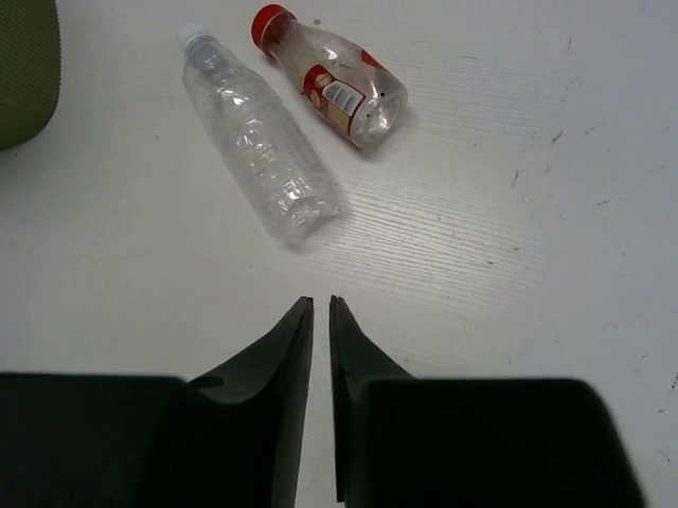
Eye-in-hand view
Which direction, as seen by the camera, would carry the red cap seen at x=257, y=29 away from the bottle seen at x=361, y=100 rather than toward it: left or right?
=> left
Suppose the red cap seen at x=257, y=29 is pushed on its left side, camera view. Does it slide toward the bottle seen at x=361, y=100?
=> yes
